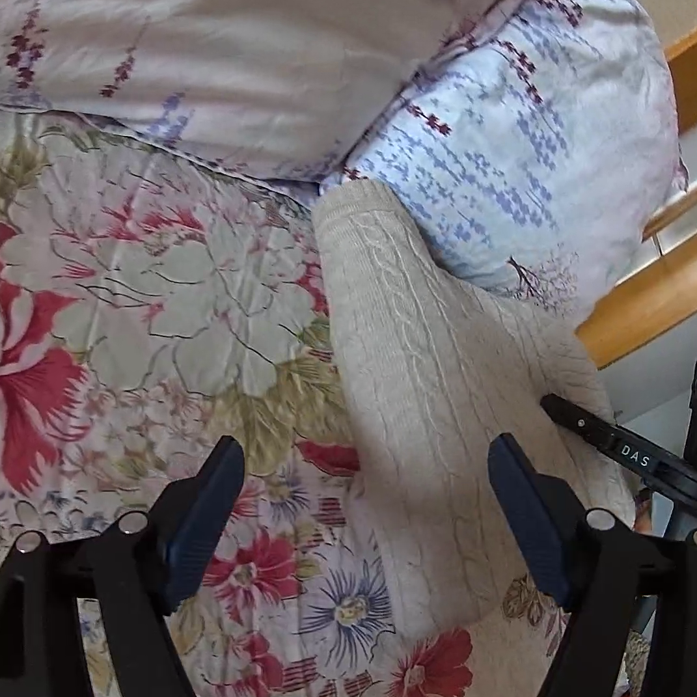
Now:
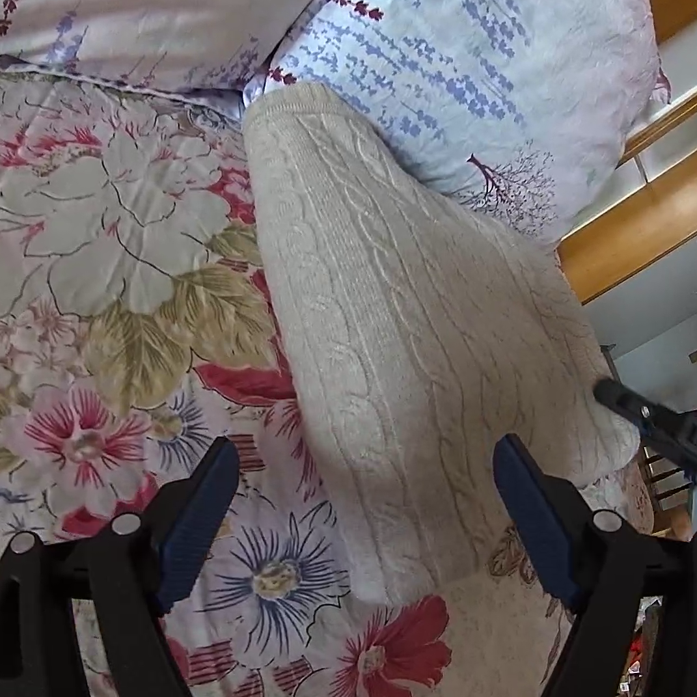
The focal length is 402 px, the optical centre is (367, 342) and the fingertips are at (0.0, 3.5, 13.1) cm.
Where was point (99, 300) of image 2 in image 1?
[219, 383]
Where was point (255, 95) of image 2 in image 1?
[330, 189]
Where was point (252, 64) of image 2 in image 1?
[332, 162]
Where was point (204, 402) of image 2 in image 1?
[304, 472]
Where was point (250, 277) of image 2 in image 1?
[333, 367]
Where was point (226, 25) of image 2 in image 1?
[317, 128]
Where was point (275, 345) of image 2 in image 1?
[350, 425]
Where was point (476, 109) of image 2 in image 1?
[519, 217]
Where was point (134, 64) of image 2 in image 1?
[231, 152]
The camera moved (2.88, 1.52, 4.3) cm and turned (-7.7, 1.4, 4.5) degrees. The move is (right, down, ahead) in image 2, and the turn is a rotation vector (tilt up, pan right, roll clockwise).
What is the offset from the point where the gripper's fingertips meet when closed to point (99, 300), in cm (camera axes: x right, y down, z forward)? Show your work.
Same point in image 1: (219, 383)
Lens distortion: too large to triangulate
Depth ≈ 11.8 cm
Right of the camera ≈ -9.5 cm
Down from the camera ≈ -1.5 cm
From the fingertips = (right, down, depth) - fingertips = (-9.5, -1.5, 11.8) - (0.0, 3.5, 13.1) = (-9.5, -5.0, -1.3) cm
Would closing now pinch that exact spot? no
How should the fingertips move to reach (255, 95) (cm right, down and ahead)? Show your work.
Same point in image 1: (330, 189)
Lens distortion: too large to triangulate
Depth ≈ 21.3 cm
Right of the camera ≈ -7.2 cm
Down from the camera ≈ -15.7 cm
From the fingertips = (right, down, depth) - fingertips = (-7.2, -15.7, 21.3) - (0.0, 3.5, 13.1) = (-7.2, -19.2, 8.2) cm
Would closing now pinch that exact spot? no
